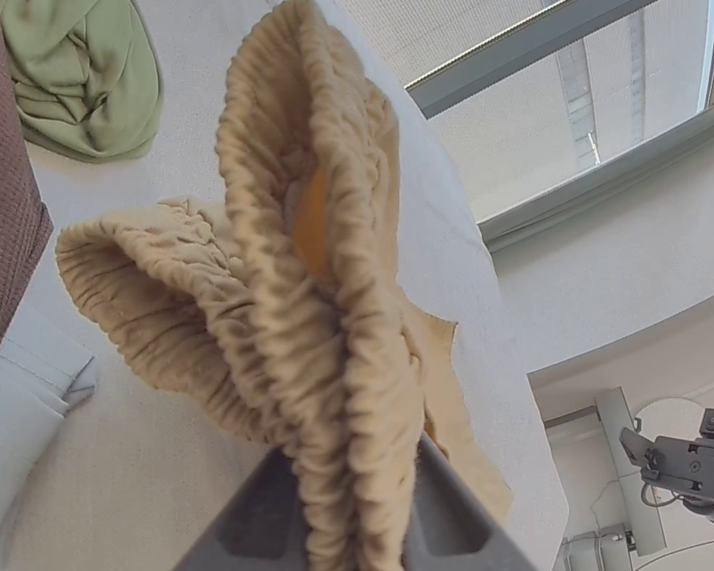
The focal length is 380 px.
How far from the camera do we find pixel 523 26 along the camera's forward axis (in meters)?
1.187

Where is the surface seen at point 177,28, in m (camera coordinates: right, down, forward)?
(-0.138, -0.191, 0.228)

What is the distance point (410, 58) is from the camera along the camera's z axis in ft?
4.242

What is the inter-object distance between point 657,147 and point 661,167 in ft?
0.454

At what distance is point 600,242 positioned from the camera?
186.8cm

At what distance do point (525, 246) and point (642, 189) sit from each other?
0.743m

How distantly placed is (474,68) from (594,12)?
525mm

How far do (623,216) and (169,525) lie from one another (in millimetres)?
2315

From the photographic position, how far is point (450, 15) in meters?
1.145

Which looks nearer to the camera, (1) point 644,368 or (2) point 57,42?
(2) point 57,42

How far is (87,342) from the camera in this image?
13.5 cm

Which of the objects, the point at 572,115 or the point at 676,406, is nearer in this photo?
the point at 572,115

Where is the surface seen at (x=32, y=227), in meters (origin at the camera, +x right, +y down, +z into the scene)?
(-0.122, -0.017, 0.114)

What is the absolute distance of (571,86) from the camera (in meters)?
1.425

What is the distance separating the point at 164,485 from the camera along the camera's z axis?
14.6 cm

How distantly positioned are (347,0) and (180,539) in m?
1.377

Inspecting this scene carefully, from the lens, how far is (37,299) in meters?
0.119

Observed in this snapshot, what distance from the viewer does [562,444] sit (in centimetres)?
231.3

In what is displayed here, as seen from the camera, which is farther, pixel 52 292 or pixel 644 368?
pixel 644 368

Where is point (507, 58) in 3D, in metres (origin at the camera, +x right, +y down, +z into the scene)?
(0.583, -0.835, 1.213)

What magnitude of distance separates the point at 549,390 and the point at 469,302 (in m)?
2.063

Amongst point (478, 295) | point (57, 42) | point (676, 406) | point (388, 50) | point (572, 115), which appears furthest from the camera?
point (676, 406)

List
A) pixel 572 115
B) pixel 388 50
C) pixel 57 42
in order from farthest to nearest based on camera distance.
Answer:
1. pixel 572 115
2. pixel 388 50
3. pixel 57 42
